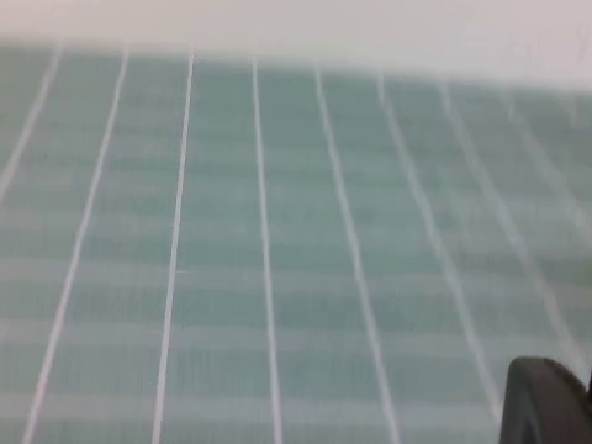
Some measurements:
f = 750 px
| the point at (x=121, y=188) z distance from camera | 438 mm. |
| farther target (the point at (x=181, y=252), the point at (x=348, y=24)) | The point at (x=348, y=24). |
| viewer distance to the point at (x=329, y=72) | 611 mm. |
